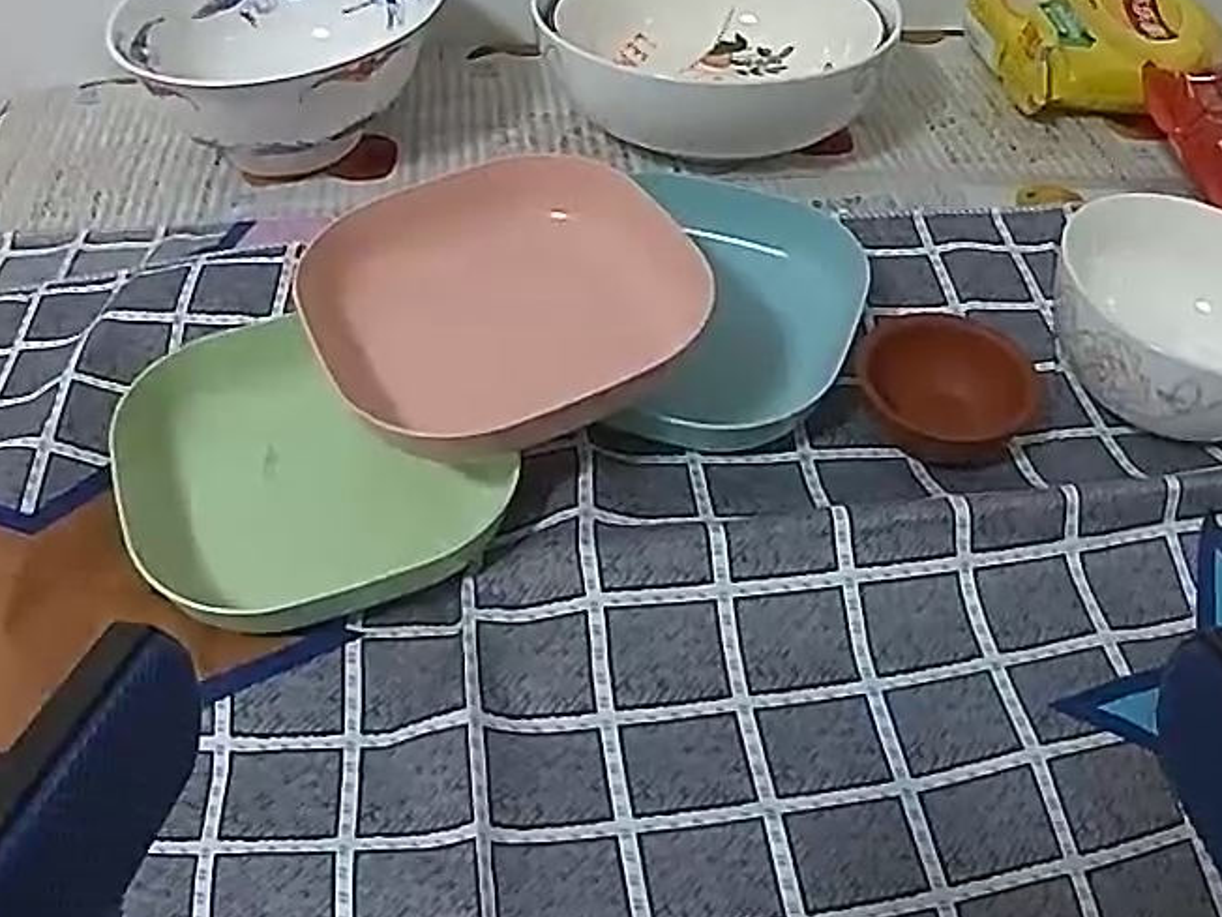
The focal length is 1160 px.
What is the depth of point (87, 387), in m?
0.421
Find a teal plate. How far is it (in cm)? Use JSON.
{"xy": [769, 299], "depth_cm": 49.8}
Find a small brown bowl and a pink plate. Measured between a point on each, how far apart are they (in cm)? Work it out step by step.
Small brown bowl: at (951, 387), depth ≈ 45.5 cm
Pink plate: at (506, 302), depth ≈ 44.3 cm
Difference in the image plane ≈ 17.9 cm
Depth difference = 45.5 - 44.3 = 1.2 cm
Straight-line distance = sqrt(difference in the image plane^2 + depth difference^2) = sqrt(17.9^2 + 1.2^2) = 17.9 cm
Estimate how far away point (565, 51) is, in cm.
54.9
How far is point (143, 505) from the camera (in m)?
0.381
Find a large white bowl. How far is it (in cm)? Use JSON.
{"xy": [716, 40], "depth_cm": 67.3}
